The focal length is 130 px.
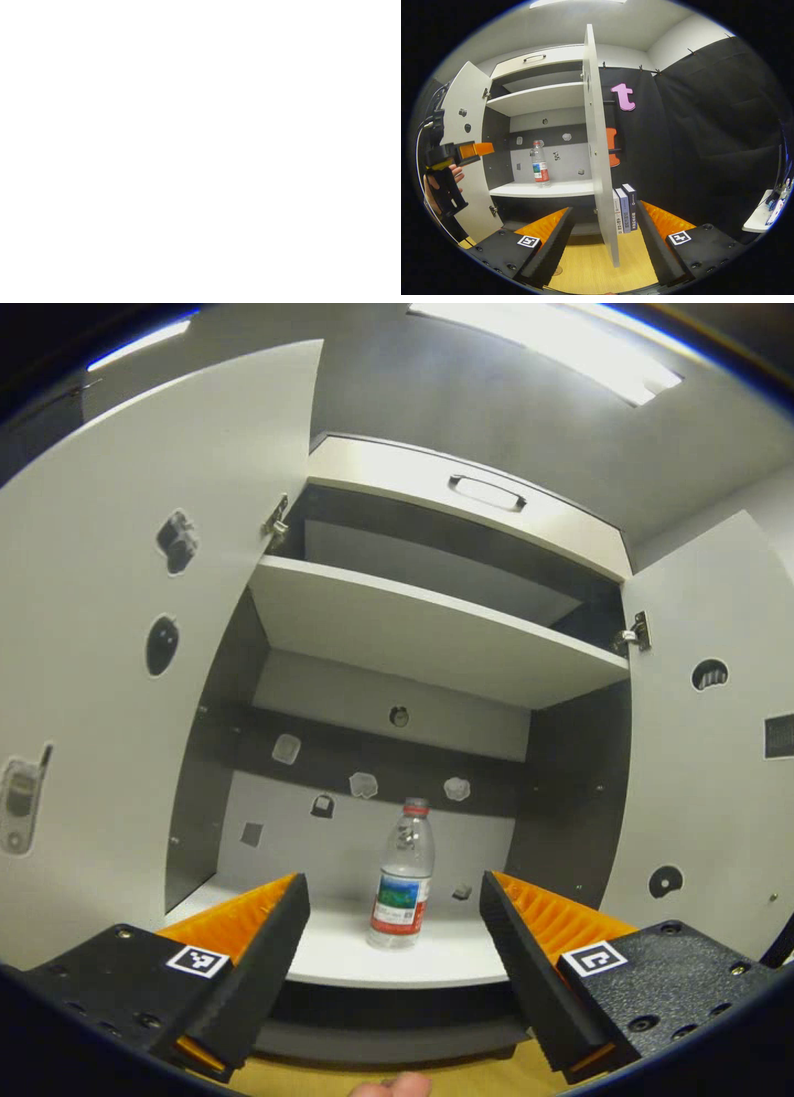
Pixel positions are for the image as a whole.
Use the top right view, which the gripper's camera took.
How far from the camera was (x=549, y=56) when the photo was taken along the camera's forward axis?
1.431ft

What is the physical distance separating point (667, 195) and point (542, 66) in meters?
1.303

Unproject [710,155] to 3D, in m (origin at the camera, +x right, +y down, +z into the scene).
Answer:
(0.754, 0.057, 0.631)

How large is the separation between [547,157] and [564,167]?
120 mm

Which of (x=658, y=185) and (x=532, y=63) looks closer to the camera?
(x=532, y=63)

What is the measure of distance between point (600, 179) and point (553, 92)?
1.600 feet

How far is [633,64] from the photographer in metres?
1.372

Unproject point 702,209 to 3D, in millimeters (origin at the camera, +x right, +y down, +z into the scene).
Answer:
(784, 525, 640)

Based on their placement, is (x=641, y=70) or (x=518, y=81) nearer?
(x=518, y=81)

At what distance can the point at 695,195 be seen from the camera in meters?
0.724

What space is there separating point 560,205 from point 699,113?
115.1cm

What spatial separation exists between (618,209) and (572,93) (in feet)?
2.059

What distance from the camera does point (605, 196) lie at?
0.191 metres

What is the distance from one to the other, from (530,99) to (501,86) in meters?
0.258

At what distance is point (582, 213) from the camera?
2.075 ft

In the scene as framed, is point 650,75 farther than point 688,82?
Yes

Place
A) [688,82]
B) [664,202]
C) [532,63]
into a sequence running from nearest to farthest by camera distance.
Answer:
1. [532,63]
2. [688,82]
3. [664,202]

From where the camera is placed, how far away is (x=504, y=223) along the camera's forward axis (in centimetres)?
42.8

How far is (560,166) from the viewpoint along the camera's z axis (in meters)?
0.699

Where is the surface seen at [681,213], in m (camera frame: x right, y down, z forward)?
(0.710, 0.633, 0.806)

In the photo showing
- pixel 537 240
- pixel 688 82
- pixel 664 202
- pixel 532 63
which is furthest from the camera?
pixel 664 202

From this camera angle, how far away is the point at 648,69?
103.5cm

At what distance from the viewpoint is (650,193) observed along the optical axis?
91.9 centimetres
